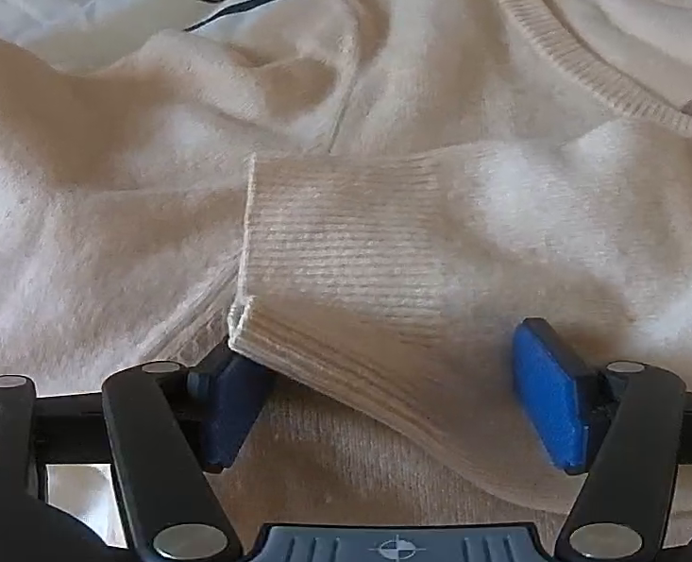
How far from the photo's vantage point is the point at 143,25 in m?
0.214

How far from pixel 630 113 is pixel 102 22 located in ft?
0.558

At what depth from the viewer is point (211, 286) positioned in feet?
0.491

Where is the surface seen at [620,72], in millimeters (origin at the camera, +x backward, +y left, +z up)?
(-188, -81, 60)

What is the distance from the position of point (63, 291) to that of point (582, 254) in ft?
0.386

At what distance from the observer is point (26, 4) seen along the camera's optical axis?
0.220 meters

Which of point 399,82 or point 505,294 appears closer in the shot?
point 505,294

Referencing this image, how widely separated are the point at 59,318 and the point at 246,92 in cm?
8.0

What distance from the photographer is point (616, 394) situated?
0.321ft

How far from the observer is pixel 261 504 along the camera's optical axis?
0.415 feet

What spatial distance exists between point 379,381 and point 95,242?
78mm

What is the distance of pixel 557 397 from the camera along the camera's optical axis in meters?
0.109

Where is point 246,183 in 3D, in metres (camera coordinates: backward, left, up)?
(-0.168, 0.024, 0.023)

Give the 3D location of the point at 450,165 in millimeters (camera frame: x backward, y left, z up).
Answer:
(-163, -25, 27)

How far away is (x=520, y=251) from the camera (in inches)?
5.76

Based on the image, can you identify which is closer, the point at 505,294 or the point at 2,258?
the point at 505,294

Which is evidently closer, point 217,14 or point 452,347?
point 452,347

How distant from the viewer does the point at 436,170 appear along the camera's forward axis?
0.161 meters

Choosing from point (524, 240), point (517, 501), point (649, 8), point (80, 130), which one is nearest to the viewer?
point (517, 501)

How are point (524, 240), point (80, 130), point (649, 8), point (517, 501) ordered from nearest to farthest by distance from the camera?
point (517, 501) → point (524, 240) → point (80, 130) → point (649, 8)

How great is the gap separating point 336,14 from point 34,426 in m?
0.162

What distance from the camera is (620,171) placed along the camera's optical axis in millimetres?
153

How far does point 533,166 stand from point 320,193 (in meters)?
0.050
